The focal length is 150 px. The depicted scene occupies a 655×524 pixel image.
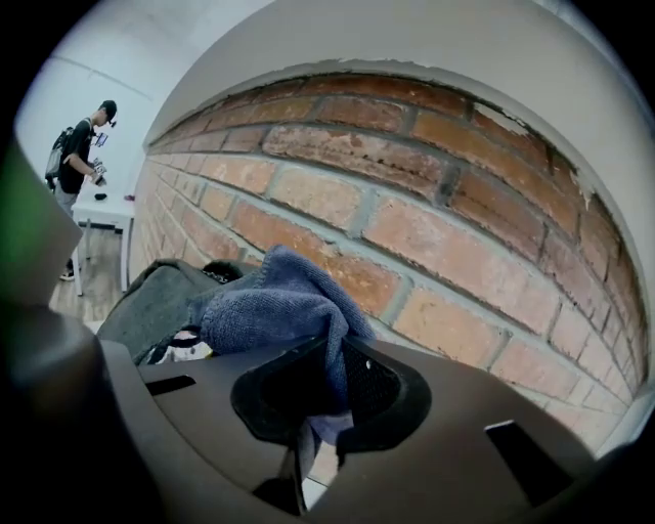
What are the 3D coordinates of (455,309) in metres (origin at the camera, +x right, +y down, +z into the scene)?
(0.104, 0.042, 0.109)

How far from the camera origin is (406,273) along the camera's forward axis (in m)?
0.124

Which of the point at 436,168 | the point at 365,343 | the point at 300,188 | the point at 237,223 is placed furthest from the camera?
the point at 237,223

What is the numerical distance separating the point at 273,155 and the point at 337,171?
0.326 ft

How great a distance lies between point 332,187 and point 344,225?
42 mm

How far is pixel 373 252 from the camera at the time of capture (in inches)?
5.23

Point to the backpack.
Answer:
(155, 302)

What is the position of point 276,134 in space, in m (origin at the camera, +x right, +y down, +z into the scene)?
(-0.080, -0.175, 0.173)

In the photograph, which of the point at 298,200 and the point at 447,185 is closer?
the point at 447,185

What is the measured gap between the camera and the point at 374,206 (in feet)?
0.436

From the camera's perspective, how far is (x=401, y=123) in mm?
122

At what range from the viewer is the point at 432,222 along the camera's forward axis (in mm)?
117

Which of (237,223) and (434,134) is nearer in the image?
(434,134)

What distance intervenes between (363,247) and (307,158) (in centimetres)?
12.1

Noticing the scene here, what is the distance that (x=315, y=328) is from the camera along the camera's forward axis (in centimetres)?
10.2

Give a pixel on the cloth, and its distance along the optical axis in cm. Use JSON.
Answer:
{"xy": [277, 308], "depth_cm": 9.9}

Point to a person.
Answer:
(77, 155)

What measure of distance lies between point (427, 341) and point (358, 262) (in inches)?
3.72

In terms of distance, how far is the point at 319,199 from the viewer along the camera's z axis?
150mm

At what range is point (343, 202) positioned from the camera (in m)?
0.142
